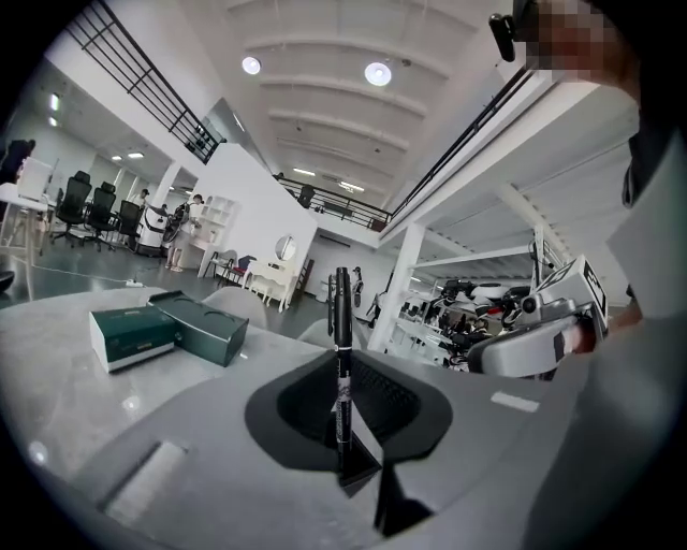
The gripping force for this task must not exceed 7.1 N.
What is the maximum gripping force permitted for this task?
The maximum permitted gripping force is 7.1 N.
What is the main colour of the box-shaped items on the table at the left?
They are mainly dark green.
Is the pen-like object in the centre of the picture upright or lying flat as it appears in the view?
It appears upright.
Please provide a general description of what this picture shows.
The picture is a wide-angle view of a large indoor workspace with office chairs and robotic equipment, showing a black pen-like object in the centre foreground and a box on a pale table to the left.
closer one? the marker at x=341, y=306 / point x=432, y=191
marker at x=341, y=306
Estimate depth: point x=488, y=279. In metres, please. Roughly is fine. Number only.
1.6
